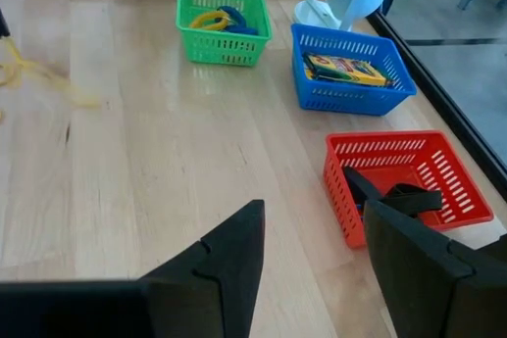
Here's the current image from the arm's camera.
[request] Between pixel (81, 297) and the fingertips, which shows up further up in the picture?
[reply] In the picture, the fingertips appear further up.
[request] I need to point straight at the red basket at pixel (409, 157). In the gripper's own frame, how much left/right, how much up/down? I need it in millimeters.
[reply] Go 136 mm right and 78 mm down.
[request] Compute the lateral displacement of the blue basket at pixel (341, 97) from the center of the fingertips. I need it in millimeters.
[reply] From here, 54 mm right.
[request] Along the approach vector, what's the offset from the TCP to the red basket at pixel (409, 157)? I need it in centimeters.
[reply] About 26.9 cm along the axis.
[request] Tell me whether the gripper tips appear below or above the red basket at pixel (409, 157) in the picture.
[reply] The gripper tips appear below the red basket at pixel (409, 157) in the picture.
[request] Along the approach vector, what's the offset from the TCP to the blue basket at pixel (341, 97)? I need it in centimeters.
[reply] Still 30.4 cm.
